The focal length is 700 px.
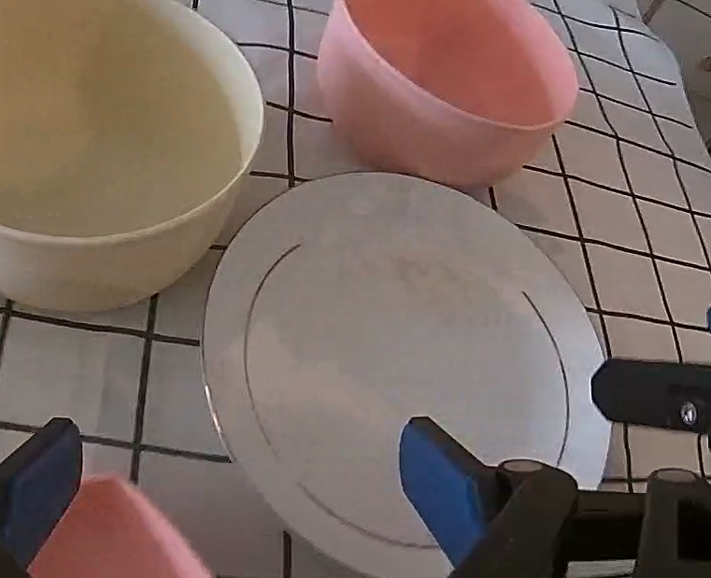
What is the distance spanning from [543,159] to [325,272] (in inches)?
5.90

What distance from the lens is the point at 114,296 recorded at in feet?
0.658

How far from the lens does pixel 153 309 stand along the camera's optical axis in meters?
0.227

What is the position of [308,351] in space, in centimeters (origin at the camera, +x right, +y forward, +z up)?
(-1.6, 23.9, -2.1)

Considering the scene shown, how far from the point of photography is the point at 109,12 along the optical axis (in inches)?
8.71

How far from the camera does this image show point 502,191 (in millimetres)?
319

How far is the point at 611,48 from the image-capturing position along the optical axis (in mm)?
437

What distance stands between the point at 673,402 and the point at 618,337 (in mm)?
136

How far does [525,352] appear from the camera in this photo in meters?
0.274

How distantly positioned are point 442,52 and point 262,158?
0.122m

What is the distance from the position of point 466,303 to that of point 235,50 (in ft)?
0.431

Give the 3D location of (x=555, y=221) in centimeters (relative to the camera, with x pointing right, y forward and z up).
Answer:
(9.6, 32.3, 3.1)

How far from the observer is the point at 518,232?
11.15 inches

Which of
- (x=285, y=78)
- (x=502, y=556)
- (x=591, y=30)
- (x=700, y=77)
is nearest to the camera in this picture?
(x=502, y=556)

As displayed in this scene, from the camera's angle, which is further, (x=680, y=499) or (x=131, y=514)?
(x=131, y=514)

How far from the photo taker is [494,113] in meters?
0.331

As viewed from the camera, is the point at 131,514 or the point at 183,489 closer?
the point at 131,514

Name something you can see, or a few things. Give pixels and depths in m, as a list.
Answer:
- cream bowl (77, 135): 0.242 m
- small pink heart dish (128, 557): 0.172 m
- white plate (398, 350): 0.254 m
